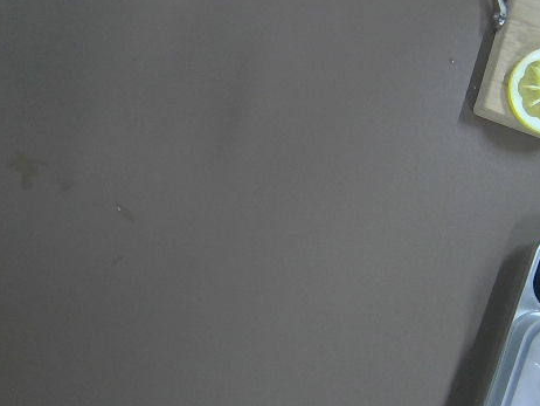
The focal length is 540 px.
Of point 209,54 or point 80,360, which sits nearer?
point 80,360

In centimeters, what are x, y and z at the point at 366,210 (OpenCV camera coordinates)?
(6.3, 0.5, 35.7)

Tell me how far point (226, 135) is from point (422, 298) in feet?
0.55

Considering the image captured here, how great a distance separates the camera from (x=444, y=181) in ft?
1.19

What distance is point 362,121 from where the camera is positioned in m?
0.36

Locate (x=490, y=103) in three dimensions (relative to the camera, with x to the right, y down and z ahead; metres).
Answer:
(0.143, -0.064, 0.353)

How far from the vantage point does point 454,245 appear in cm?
35.9

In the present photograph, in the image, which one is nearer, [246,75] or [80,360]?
[80,360]

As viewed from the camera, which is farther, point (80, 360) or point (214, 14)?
point (214, 14)

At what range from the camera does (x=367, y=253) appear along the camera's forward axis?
354mm

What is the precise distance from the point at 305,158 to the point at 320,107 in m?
0.04

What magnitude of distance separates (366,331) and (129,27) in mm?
250

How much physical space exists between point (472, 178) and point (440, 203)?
0.03m

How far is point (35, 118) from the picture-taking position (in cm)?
34.7

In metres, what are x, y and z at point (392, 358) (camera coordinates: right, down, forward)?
(0.079, 0.100, 0.349)

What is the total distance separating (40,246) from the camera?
34.0cm

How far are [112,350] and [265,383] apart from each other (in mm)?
98

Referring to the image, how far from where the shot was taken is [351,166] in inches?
14.12

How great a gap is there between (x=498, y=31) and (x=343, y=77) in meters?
0.11

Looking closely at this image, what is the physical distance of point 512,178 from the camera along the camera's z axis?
366 mm

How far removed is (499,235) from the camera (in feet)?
1.19
